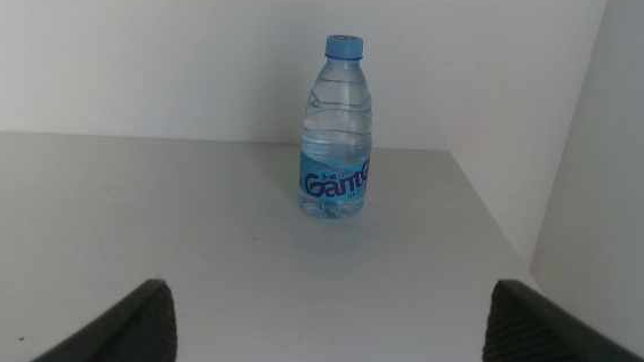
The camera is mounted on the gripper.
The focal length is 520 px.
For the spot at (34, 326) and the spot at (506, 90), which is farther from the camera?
The spot at (506, 90).
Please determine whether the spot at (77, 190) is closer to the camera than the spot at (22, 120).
Yes.
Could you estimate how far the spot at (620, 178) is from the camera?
590 millimeters.
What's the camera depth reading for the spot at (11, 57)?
584 millimeters.
